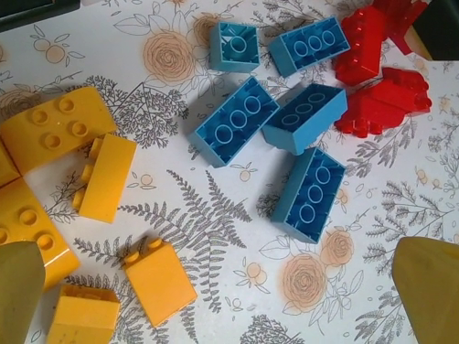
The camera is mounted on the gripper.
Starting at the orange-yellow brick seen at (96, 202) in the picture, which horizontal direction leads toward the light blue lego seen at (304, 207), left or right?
right

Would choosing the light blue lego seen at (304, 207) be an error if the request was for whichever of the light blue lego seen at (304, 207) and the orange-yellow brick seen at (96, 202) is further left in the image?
yes

